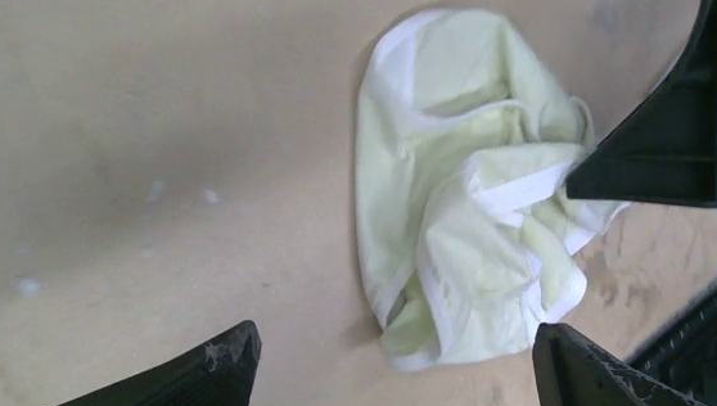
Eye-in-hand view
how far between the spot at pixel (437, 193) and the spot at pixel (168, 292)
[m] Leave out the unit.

0.131

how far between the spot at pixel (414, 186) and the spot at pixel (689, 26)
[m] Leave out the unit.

0.275

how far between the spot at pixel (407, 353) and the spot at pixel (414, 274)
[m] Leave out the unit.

0.041

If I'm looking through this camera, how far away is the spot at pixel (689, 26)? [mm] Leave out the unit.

393

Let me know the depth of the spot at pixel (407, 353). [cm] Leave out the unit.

28.1

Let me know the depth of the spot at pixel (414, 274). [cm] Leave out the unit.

28.7

